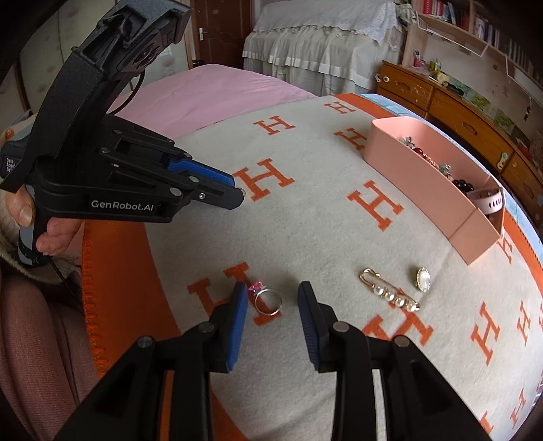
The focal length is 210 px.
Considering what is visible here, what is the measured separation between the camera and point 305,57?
1042 mm

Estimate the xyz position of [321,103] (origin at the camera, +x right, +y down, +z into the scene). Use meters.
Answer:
(0.089, -0.236, 0.316)

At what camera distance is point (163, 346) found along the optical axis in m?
0.07

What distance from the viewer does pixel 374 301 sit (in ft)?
0.40

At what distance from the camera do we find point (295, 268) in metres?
0.14

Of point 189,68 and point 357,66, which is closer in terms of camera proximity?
point 357,66

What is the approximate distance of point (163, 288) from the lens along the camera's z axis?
130 mm

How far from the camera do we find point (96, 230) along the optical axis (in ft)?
0.53

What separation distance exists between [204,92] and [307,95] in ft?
1.53

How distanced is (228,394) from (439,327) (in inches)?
6.00

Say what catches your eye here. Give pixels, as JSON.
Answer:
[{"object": "rings", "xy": [267, 300]}]

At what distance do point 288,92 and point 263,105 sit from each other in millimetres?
177

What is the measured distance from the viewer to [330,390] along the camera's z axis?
9.2cm

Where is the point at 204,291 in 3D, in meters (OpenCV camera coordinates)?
(-0.045, 0.039, 0.130)

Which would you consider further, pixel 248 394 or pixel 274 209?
pixel 274 209

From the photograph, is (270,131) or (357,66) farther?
(357,66)

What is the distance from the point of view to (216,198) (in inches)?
5.75

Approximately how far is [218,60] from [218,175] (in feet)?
10.87
